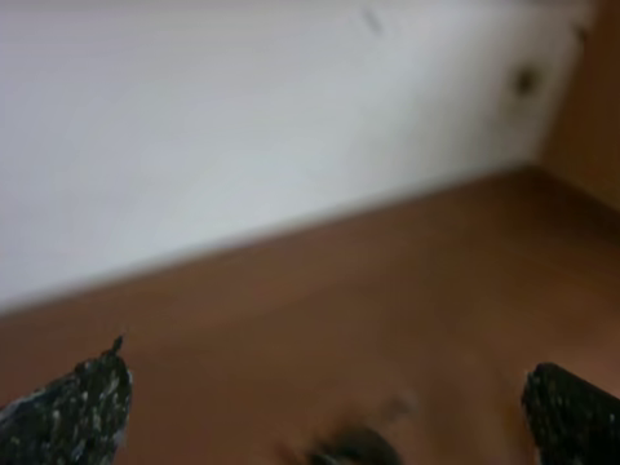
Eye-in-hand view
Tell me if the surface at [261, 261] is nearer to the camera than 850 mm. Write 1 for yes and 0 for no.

1

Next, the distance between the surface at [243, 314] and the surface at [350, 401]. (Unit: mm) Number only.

188

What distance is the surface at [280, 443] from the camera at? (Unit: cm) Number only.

44.7

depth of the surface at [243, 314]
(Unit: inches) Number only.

23.0

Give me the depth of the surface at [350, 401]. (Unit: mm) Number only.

490

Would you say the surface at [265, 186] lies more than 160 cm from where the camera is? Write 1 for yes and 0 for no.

0

